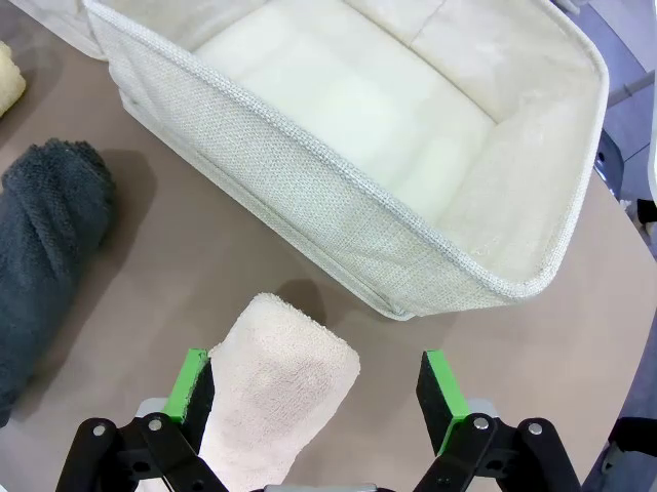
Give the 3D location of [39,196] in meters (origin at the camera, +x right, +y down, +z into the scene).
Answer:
(-0.155, -0.031, 0.154)

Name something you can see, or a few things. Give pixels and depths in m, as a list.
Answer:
- pink towel [272,390]: 0.167 m

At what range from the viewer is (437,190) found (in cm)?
27.6

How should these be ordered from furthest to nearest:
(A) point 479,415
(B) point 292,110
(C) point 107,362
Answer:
(B) point 292,110, (C) point 107,362, (A) point 479,415

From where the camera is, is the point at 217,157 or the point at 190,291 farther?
the point at 190,291

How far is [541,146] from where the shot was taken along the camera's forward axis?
210 mm

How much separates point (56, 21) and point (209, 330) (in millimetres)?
296

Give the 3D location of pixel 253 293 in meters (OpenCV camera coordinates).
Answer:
(-0.051, 0.026, 0.241)

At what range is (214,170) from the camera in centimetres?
22.3

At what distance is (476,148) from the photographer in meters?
0.289

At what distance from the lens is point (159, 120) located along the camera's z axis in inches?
8.04

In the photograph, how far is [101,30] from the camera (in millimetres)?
135

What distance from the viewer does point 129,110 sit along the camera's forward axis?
9.07 inches

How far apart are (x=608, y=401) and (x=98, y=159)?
50.3 cm

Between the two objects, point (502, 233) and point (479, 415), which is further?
point (502, 233)

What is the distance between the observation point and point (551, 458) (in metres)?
0.072

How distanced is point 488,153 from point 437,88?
0.230ft

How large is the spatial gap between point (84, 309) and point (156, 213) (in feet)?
0.278
